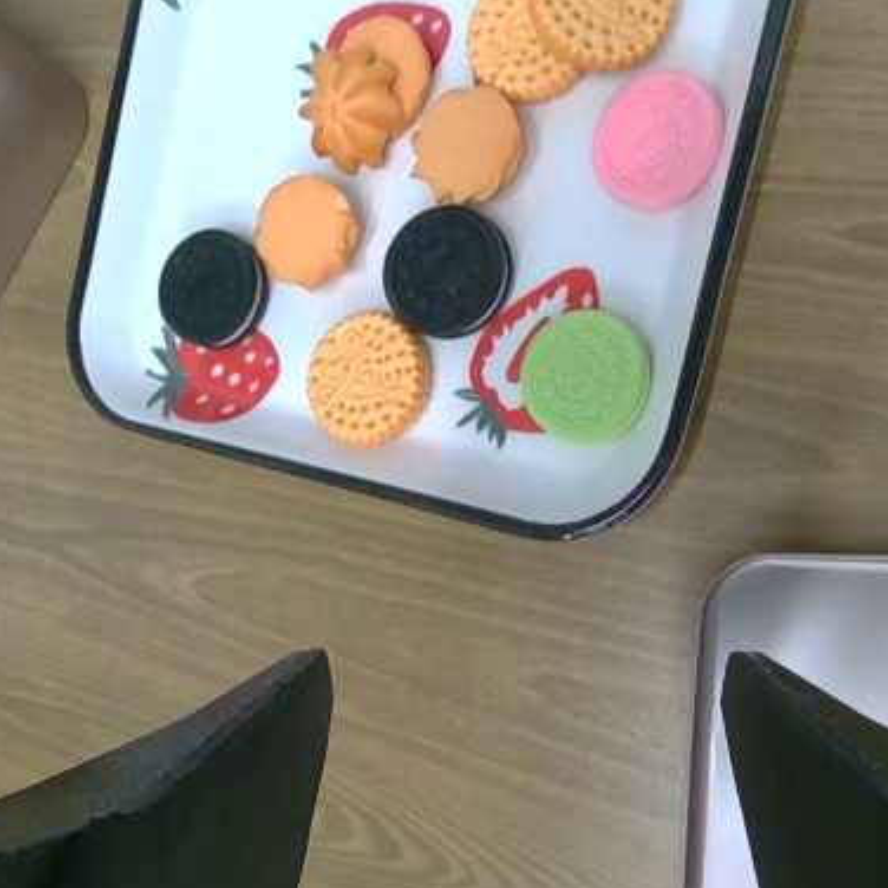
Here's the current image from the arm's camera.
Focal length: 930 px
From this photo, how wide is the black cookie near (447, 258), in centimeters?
4.6 cm
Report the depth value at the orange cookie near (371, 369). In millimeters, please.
334 mm
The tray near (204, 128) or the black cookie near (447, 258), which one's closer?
the black cookie
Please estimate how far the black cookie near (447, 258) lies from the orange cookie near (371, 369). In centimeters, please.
4.8 cm
